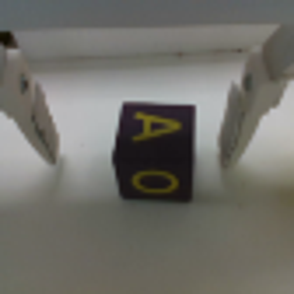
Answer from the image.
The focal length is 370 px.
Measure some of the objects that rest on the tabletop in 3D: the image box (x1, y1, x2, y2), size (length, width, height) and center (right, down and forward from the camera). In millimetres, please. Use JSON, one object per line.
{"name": "dark purple letter cube", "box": [112, 102, 196, 200], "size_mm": [36, 36, 36], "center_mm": [5, 3, 182]}

